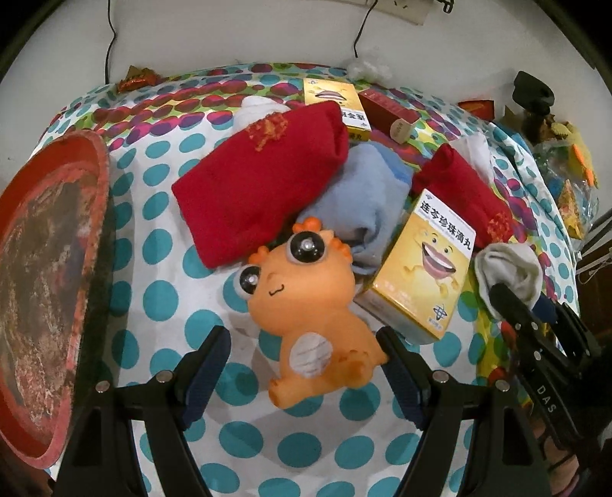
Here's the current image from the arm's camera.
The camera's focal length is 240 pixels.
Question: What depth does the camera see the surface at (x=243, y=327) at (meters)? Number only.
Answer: 0.124

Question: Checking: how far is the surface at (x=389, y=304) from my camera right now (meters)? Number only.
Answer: 0.110

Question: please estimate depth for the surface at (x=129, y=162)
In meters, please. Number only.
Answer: 0.154

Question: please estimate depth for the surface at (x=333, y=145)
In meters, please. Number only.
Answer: 0.105

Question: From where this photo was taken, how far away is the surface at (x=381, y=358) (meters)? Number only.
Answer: 0.087

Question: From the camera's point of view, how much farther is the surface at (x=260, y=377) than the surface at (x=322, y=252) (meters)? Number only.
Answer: 0.021

